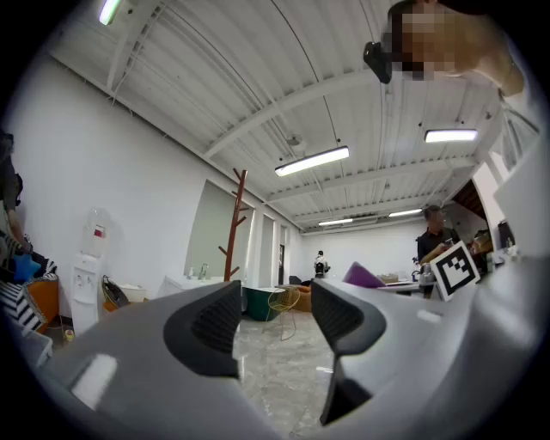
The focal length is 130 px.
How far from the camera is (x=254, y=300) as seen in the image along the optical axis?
2.050 m

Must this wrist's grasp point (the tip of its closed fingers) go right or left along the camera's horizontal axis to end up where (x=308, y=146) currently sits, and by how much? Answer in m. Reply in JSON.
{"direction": "right", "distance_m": 0.501}

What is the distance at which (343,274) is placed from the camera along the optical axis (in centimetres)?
418.8

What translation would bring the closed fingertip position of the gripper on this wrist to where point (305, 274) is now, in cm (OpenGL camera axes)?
(111.5, -214.9, -465.9)

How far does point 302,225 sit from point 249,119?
411.1 cm

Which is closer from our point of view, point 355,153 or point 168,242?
point 168,242

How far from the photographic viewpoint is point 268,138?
69.58 inches

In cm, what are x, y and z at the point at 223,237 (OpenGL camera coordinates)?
(-99.4, -35.6, -227.8)

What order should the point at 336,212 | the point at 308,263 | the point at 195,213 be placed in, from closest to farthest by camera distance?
the point at 195,213 → the point at 336,212 → the point at 308,263

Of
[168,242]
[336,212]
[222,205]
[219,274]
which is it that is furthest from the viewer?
[336,212]

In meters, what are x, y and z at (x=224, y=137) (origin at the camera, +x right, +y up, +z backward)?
(-0.735, 1.152, -1.584)

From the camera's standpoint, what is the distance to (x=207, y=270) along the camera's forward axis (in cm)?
187.8

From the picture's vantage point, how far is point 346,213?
368.2cm

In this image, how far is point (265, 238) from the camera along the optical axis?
3399 mm

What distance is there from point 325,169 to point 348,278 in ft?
8.130

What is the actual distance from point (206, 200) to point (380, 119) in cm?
294.7

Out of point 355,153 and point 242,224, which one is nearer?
point 355,153

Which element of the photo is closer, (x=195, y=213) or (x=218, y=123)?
(x=218, y=123)

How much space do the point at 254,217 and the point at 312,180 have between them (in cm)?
162.9

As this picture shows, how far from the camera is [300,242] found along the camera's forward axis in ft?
16.881

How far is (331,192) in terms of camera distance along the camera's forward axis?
3.067 metres

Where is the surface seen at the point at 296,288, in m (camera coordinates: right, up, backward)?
(0.481, -1.677, -2.860)

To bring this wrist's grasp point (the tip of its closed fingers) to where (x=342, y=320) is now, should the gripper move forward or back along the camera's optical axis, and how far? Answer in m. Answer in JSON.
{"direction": "back", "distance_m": 0.040}

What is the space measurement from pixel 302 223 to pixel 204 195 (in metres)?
3.612

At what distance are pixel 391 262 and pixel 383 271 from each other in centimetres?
43.0

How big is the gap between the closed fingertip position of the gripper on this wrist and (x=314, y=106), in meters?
1.889

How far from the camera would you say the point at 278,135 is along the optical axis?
1695mm
